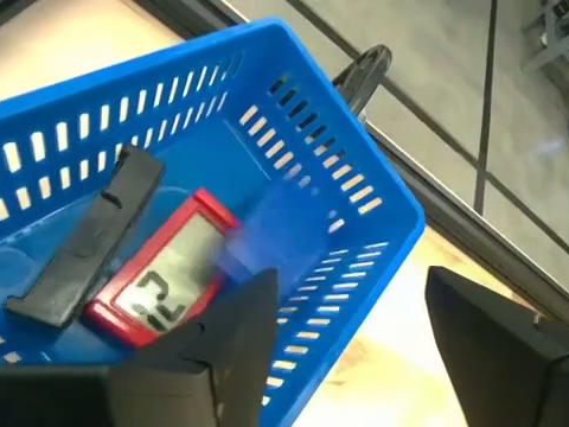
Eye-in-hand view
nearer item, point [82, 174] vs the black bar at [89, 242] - The black bar at [89, 242].
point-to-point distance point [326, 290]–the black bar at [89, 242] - 8.9 cm.
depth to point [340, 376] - 19.0 cm.
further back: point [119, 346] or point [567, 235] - Point [567, 235].
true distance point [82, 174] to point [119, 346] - 6.7 cm.
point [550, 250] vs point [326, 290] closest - Point [326, 290].
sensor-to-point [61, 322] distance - 11.2 cm.
